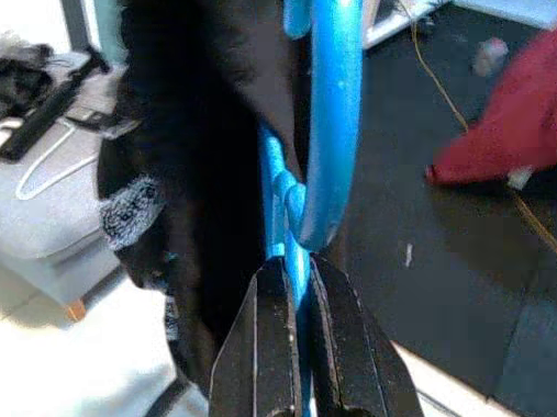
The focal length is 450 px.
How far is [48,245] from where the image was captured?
0.665 meters

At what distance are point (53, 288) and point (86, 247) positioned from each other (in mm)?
110

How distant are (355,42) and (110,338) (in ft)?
3.174

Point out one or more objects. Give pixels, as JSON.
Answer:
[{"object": "blue hanger", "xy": [329, 119]}]

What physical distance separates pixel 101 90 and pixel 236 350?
988 mm

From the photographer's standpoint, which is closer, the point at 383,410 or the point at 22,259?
the point at 383,410

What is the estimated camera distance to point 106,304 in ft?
3.169

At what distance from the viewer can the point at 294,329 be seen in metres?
0.077

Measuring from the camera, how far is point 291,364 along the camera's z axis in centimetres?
7.1

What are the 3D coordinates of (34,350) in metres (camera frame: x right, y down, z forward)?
(-0.498, 0.290, 0.871)

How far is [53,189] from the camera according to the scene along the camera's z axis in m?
0.721

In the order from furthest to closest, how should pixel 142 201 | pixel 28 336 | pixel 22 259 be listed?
pixel 28 336, pixel 22 259, pixel 142 201

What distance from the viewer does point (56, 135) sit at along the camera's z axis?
2.690ft

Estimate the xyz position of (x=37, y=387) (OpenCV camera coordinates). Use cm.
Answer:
(-46.2, 34.5, 81.9)

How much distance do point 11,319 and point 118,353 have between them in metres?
0.254

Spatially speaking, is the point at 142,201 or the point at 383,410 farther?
the point at 142,201

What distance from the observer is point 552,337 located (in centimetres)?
97.9

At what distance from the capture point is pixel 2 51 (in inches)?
31.17
